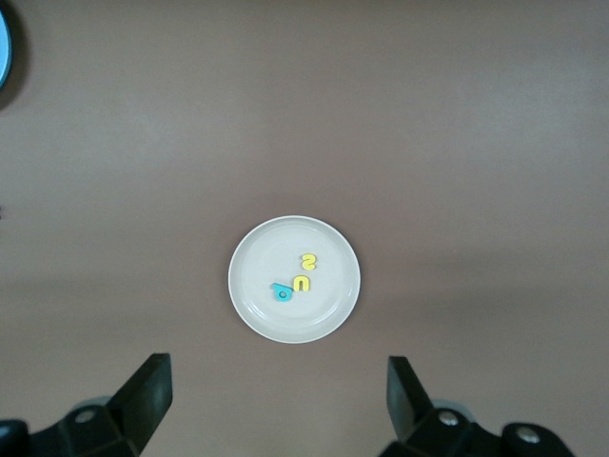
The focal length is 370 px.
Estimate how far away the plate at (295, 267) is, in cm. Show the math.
Real size: about 19.9 cm
Edge pixels: (228, 279), (360, 279)
Size in the image = 360 - 228 = 132 px
Distance = focal length * real size / size in the image = 370 * 19.9 / 132 = 55.8 cm
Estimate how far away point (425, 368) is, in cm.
59.9
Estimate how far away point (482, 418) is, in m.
0.610
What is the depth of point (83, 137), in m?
0.547
